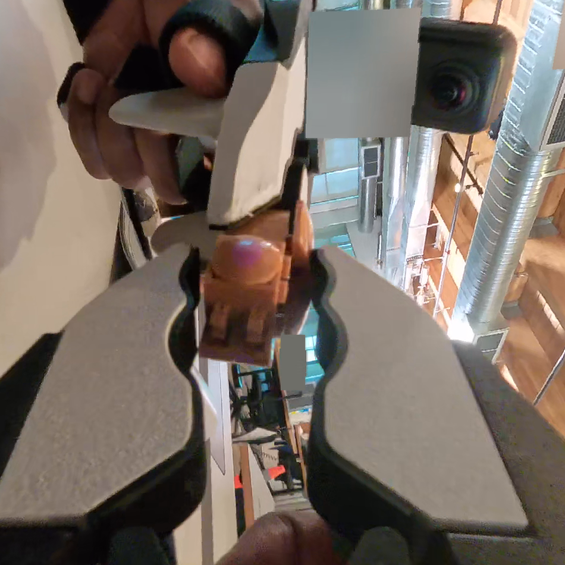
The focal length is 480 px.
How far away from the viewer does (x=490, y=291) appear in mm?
4204

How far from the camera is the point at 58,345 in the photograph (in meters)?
0.087

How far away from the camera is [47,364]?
83 millimetres

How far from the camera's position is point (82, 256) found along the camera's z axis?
0.959 feet

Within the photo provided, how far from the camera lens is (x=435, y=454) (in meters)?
0.073

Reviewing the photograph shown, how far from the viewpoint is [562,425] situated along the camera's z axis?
4510mm

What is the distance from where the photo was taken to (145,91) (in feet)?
0.578

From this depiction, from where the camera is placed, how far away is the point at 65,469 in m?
0.066
